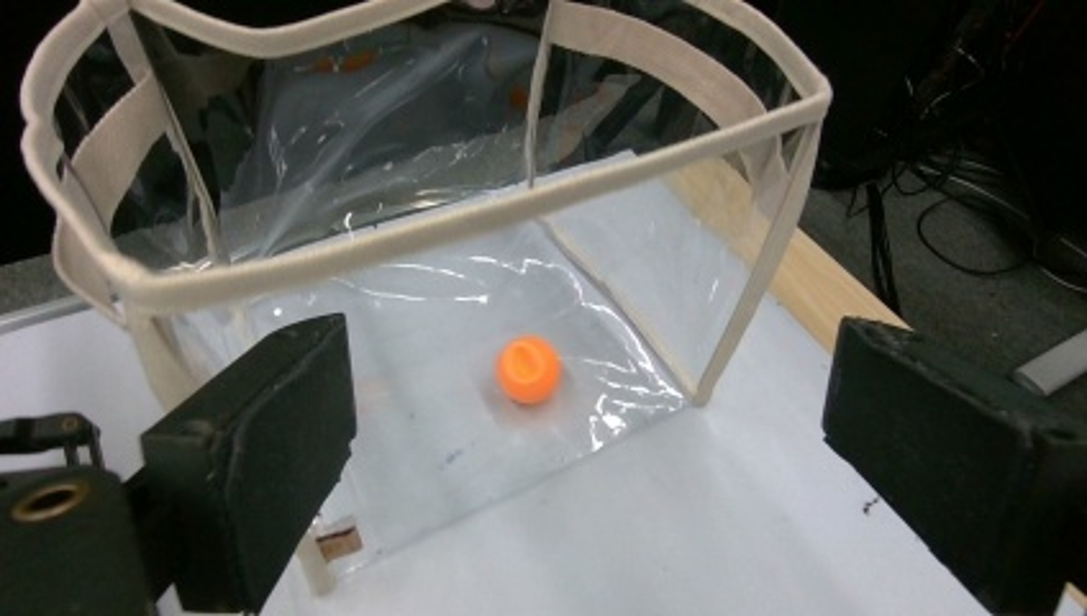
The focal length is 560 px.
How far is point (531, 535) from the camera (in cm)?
30.2
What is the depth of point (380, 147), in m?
0.336
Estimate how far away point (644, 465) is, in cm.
33.0
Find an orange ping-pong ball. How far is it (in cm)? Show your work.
Position in the image: (529, 365)
Endpoints: (506, 347), (553, 394)
Apparent span = √((553 − 506)² + (394 − 347)²) = 66 px
Actual span ≈ 4.1 cm
Distance = focal length × actual span ÷ apparent span = 560 × 4.1 ÷ 66 = 34.8 cm
